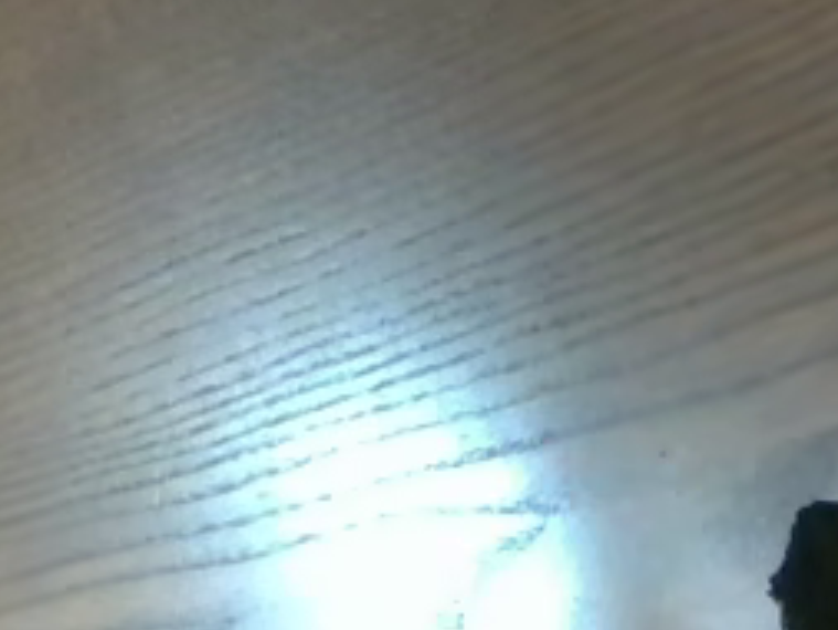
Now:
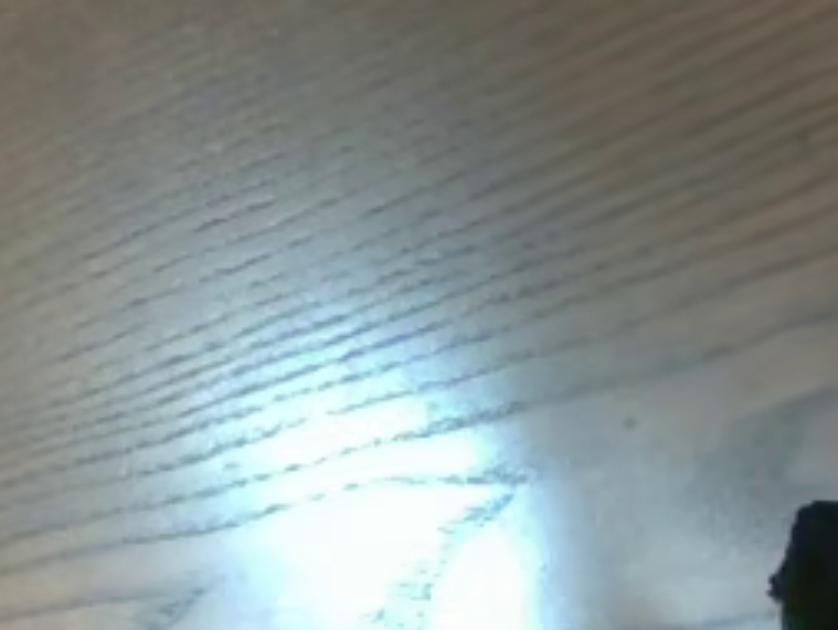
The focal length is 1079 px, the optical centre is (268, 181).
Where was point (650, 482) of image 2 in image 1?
[684, 513]
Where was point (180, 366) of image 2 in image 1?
[213, 396]
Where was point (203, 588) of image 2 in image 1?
[236, 617]
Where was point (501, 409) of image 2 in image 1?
[534, 439]
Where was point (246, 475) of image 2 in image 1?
[278, 505]
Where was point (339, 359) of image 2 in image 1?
[371, 389]
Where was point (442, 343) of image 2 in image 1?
[473, 373]
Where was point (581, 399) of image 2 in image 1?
[613, 429]
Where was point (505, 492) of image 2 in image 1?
[537, 522]
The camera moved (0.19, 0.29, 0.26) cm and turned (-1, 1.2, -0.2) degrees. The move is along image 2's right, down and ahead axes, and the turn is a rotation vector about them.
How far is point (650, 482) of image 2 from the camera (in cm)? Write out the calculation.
Same point in image 1: (684, 513)
Lens distortion: small
Corrected for the turn = (684, 513) rotated by (1, -1.2, 0.2) degrees = (655, 491)
Disparity in y = 491 − 482 = 9 px, too small to triangulate
Depth by eye ≈ 25.7 cm
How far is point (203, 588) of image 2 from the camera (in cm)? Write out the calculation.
Same point in image 1: (236, 617)
Lens distortion: small
Corrected for the turn = (236, 617) rotated by (1, -1.2, 0.2) degrees = (212, 595)
Disparity in x = 212 − 203 = 9 px, too small to triangulate
Depth by eye ≈ 28.1 cm
